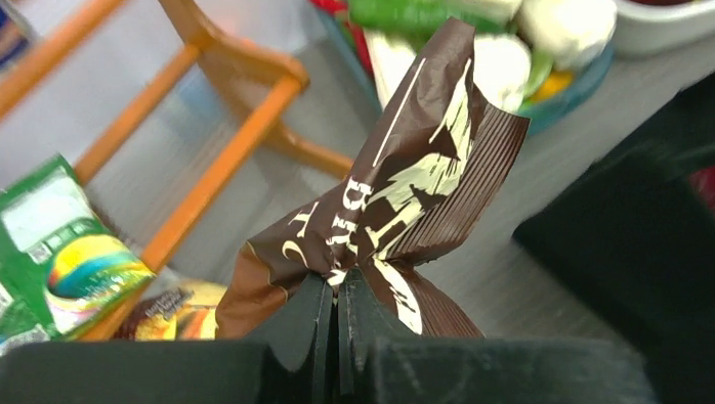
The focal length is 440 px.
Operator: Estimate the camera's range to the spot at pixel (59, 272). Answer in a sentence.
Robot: The camera sees the spot at pixel (59, 272) at a depth of 0.303 m.
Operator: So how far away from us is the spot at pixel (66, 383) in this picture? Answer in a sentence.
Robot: Looking through the camera, the spot at pixel (66, 383) is about 0.031 m away.
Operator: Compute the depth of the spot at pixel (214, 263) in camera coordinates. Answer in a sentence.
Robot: The distance from the camera to the spot at pixel (214, 263) is 0.490 m.
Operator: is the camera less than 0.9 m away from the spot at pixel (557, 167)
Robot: yes
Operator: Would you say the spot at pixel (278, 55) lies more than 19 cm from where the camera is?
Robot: yes
